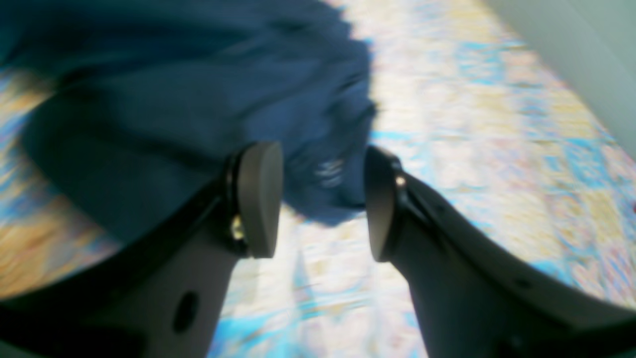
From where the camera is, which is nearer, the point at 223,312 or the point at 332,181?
the point at 223,312

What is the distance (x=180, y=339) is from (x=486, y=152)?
402 millimetres

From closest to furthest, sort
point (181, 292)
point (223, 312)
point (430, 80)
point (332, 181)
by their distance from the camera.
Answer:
point (181, 292) < point (223, 312) < point (332, 181) < point (430, 80)

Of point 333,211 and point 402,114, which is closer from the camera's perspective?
point 333,211

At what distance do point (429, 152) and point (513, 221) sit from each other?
0.138 m

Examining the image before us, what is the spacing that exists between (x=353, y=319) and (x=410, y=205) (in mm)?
199

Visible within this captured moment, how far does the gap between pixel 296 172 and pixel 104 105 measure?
0.173 meters

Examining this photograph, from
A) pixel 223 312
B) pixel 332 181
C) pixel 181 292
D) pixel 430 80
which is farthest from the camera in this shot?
pixel 430 80

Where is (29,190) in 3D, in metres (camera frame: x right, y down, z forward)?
(-0.213, 0.008, 0.198)

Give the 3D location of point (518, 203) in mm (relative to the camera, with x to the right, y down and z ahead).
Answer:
(261, 30, 352)

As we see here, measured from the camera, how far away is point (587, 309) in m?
0.045

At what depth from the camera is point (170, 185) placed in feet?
0.747

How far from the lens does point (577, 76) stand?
1.528 feet

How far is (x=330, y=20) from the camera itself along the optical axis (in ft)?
1.138

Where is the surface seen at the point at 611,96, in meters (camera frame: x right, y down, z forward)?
(0.502, -0.143, 0.456)

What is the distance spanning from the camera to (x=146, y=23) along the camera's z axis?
254mm

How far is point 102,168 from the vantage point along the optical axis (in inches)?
8.48

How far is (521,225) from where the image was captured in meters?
0.341

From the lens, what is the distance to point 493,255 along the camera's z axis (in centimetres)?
6.0

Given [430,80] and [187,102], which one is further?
[430,80]

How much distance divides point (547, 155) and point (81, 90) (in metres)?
0.571

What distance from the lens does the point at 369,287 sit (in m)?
0.257

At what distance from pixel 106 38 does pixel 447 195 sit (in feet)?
1.259
